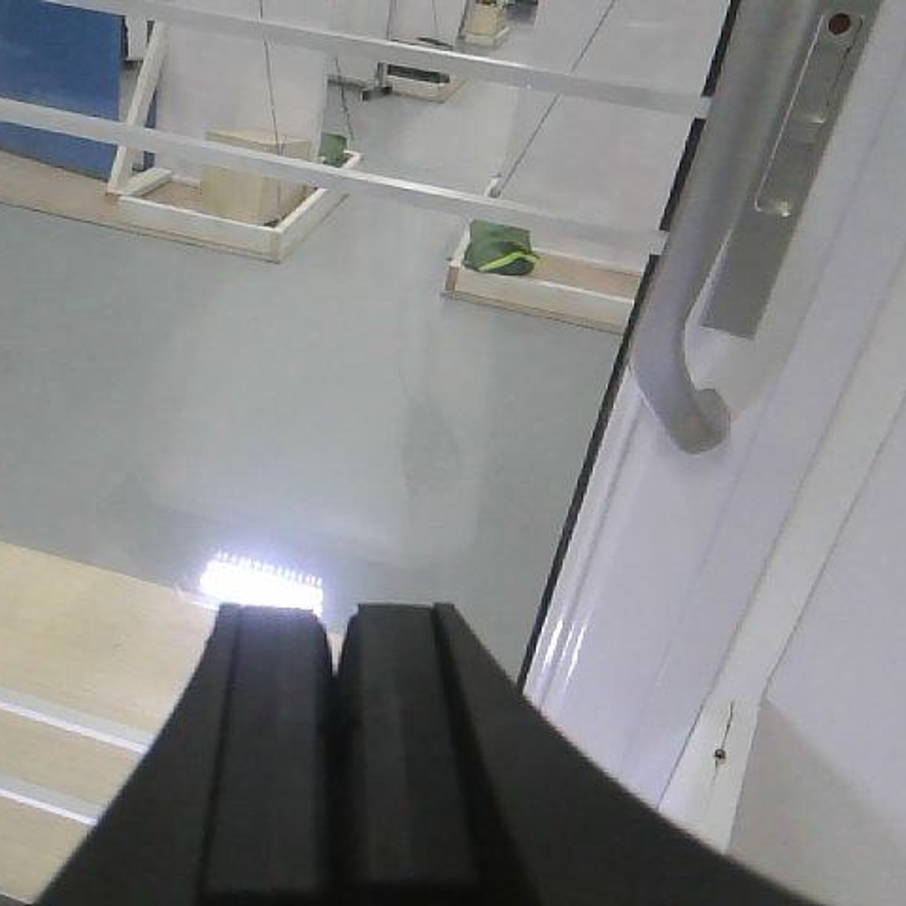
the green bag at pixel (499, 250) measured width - 1.0 in.
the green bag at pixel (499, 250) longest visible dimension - 1.5 in.
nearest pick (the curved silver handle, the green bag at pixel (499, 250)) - The curved silver handle.
